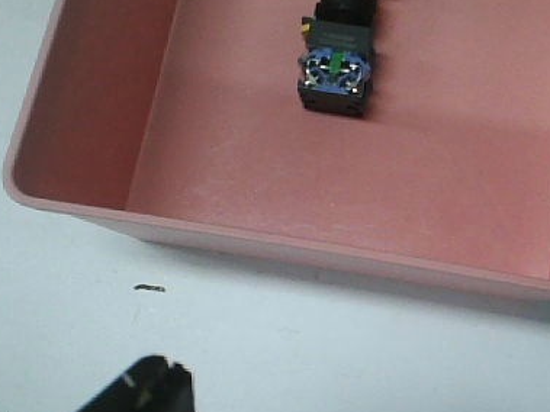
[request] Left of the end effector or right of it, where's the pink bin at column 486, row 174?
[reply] right
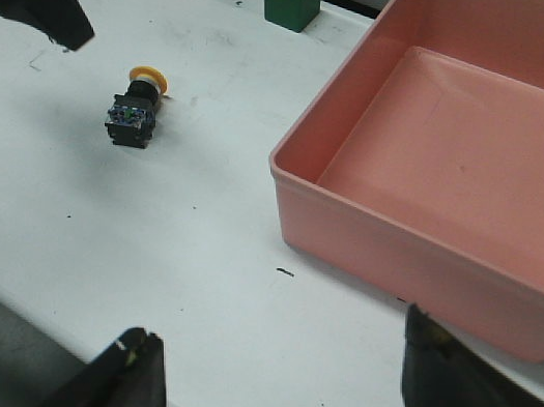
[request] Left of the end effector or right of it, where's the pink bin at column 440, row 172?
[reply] right
